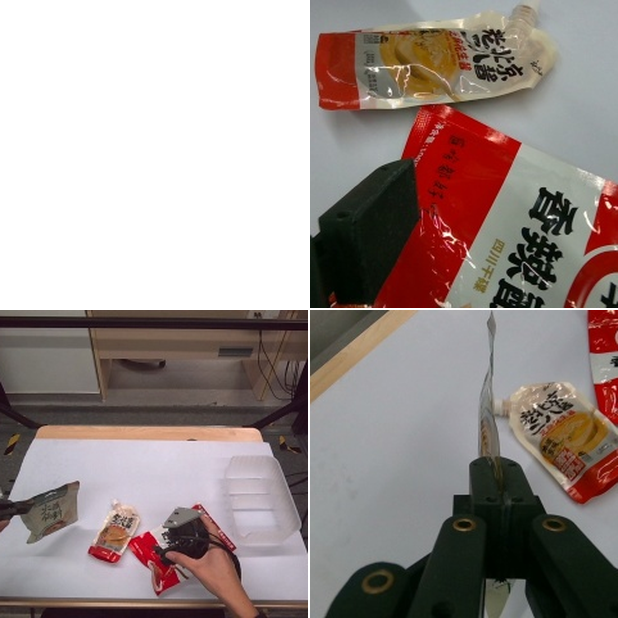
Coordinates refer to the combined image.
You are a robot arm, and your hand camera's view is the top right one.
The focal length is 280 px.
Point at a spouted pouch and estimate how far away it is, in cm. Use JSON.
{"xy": [433, 61], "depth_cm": 18.2}
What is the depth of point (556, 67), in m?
0.219
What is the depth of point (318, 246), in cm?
6.1
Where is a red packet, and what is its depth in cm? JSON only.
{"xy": [543, 236], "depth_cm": 15.2}
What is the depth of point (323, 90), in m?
0.160
